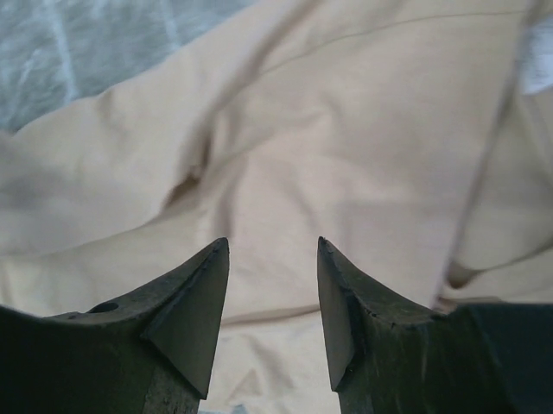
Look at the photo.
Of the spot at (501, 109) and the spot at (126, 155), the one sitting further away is the spot at (126, 155).
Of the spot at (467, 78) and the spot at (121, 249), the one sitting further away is the spot at (121, 249).
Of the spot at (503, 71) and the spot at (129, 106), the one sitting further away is the spot at (129, 106).
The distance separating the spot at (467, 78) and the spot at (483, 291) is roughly 13 centimeters.
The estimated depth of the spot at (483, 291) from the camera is 21 centimeters.
